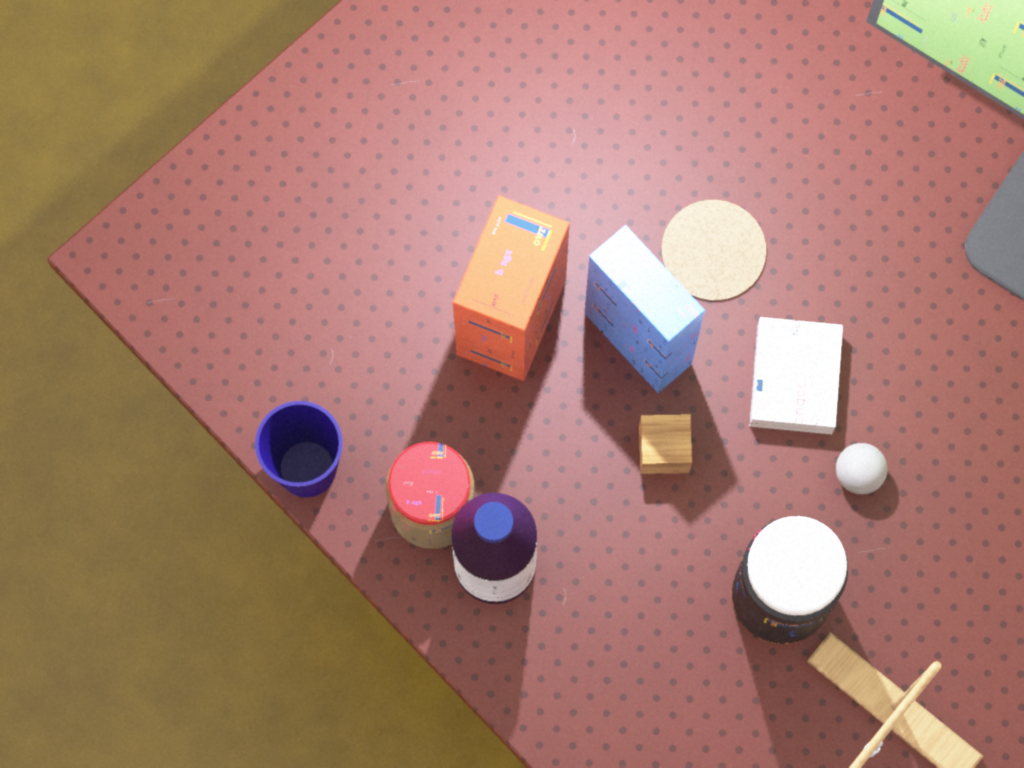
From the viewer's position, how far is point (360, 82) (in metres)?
2.466

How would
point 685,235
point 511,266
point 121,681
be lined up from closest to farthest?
point 511,266
point 685,235
point 121,681

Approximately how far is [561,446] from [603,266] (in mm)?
205

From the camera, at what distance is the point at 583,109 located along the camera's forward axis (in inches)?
96.85

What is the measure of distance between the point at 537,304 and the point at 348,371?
220 millimetres

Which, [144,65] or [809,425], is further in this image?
[144,65]

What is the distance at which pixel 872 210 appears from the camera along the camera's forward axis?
2.437 meters

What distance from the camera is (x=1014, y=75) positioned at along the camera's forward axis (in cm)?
223.3

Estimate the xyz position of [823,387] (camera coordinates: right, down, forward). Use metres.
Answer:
(0.262, 0.003, 2.369)

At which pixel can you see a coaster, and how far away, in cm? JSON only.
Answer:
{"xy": [714, 250], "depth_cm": 242.4}

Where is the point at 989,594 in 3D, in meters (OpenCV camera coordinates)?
(0.399, 0.176, 2.355)

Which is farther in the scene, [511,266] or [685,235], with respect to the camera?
[685,235]

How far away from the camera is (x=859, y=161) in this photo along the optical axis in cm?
244.8

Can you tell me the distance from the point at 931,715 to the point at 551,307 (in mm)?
465

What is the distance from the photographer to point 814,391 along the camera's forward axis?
7.771 feet

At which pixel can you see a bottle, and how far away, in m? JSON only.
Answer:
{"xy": [494, 548], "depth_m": 2.204}

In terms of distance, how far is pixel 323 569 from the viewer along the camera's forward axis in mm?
3136

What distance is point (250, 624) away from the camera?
3121 mm

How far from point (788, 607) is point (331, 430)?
40.5 cm
